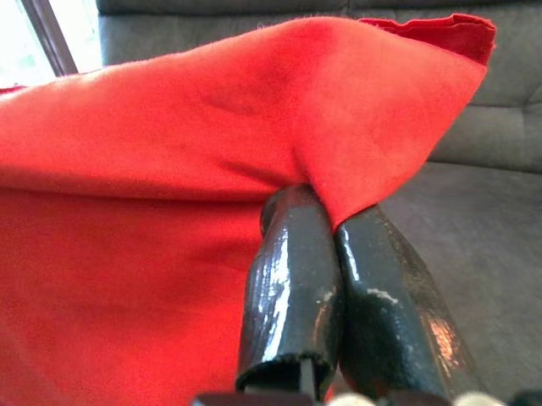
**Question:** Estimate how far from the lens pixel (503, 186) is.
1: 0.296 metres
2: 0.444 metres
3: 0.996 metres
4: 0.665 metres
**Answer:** 4

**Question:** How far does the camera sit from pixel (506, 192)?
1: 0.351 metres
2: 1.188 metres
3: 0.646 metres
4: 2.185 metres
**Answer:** 3

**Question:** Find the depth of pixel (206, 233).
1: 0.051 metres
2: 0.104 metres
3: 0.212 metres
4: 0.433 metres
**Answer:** 2

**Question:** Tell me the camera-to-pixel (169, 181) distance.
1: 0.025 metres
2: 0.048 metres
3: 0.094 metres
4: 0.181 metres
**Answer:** 3

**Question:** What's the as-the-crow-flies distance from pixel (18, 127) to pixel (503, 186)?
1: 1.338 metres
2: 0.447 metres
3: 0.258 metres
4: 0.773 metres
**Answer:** 4

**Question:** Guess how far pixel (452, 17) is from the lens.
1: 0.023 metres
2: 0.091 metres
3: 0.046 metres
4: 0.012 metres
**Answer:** 2

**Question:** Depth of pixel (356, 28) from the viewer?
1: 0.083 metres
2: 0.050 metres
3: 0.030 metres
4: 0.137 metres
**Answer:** 1

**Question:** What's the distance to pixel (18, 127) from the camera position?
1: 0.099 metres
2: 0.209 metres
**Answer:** 1

